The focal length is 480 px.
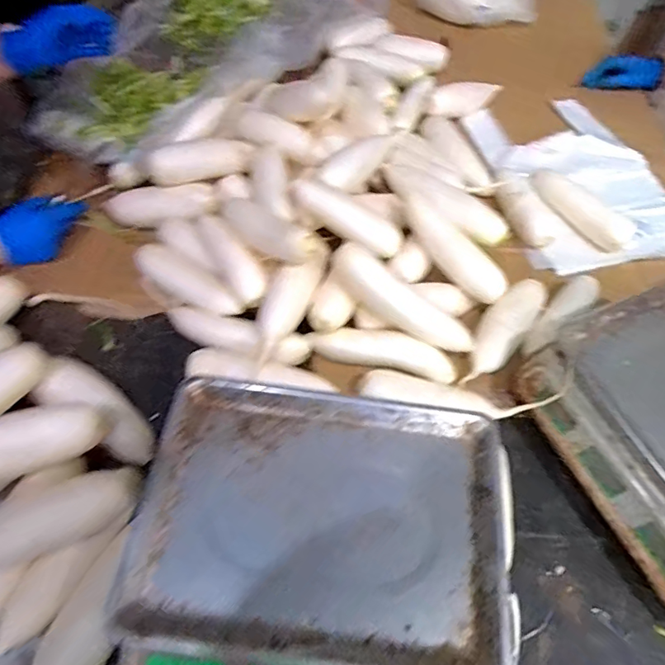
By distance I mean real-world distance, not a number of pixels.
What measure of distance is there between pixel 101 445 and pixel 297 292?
0.916 feet

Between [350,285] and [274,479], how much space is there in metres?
0.28

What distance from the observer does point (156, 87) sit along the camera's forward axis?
0.66 meters

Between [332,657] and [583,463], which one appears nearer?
[332,657]

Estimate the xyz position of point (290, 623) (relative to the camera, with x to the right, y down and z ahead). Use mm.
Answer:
(-34, 240, 394)

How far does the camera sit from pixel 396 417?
0.50 metres

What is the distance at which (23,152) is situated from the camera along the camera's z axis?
21.14 inches

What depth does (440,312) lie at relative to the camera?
0.67m

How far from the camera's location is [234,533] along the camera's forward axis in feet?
1.40

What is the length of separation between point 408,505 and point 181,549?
0.21 m

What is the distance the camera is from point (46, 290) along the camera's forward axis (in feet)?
1.89

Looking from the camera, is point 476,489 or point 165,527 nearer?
point 165,527

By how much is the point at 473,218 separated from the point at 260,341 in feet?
1.16

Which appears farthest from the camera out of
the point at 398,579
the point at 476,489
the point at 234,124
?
the point at 234,124

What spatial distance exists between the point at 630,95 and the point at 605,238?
47.8 cm

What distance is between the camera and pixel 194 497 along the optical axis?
17.13 inches

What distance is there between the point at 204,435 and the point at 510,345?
415mm

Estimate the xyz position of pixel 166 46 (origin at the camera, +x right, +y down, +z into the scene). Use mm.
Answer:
(-296, -509, 849)

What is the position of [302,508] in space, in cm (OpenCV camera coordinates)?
(-2.8, 16.6, 45.0)

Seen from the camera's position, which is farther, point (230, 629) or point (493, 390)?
point (493, 390)

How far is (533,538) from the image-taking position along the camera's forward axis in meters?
0.55

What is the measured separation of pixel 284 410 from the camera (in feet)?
1.62

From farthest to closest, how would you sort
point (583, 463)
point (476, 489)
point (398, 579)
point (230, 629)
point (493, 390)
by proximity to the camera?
1. point (493, 390)
2. point (583, 463)
3. point (476, 489)
4. point (398, 579)
5. point (230, 629)
